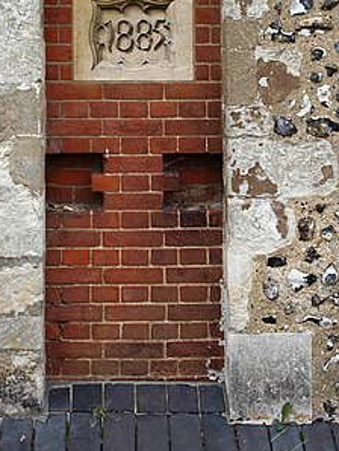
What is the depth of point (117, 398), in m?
4.11
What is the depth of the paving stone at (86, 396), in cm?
411.3
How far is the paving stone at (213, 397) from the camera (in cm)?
414.1
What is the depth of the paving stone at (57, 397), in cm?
410.7
